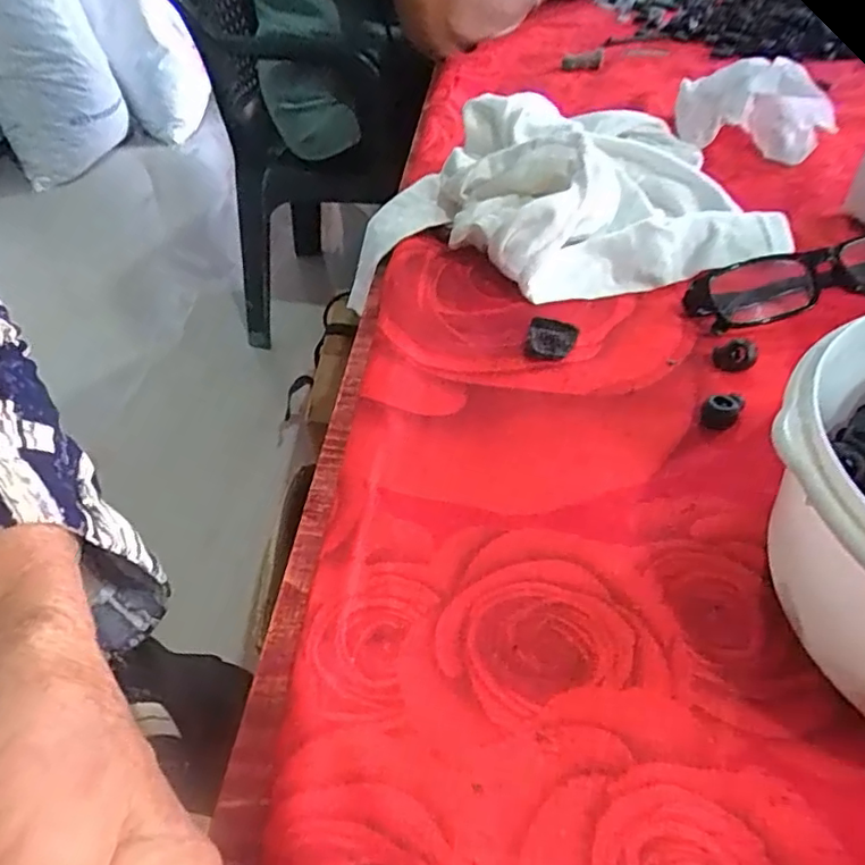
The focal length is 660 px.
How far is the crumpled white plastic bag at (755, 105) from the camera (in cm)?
51.6
